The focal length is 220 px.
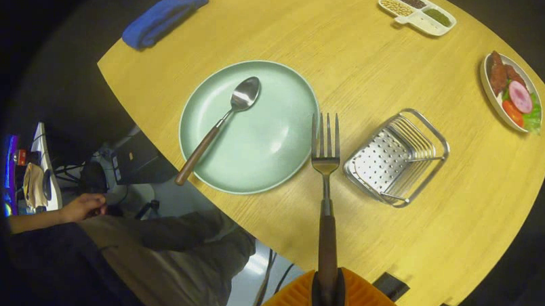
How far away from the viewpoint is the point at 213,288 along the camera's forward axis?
408 millimetres

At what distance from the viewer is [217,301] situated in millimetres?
392

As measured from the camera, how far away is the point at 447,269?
0.231 m

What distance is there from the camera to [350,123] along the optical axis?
12.09 inches

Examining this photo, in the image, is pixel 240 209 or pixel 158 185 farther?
pixel 158 185

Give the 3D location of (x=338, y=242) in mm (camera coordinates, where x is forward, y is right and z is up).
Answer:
(288, 92, -150)

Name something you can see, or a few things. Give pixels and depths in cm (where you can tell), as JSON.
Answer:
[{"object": "pale green plate", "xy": [270, 149], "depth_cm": 32.0}, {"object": "fork", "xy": [325, 156]}, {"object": "spoon", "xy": [219, 126], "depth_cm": 32.0}, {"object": "blue cloth", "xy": [161, 19]}, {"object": "divided dish", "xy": [417, 12]}, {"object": "wire cutlery holder", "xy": [396, 156]}]

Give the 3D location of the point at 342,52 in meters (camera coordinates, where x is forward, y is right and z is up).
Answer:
(0.325, 0.102, 0.198)

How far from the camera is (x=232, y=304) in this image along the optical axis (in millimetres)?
991

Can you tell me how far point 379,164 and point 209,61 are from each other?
35.8cm

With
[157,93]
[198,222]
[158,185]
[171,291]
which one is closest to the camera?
[171,291]

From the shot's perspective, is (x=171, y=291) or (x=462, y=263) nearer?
(x=462, y=263)

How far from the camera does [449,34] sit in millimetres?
284

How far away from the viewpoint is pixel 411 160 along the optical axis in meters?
0.265

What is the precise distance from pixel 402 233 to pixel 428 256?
70 millimetres

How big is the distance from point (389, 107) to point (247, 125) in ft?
0.705

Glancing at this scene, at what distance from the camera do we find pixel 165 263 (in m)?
0.353

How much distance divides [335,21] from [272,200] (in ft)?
1.250
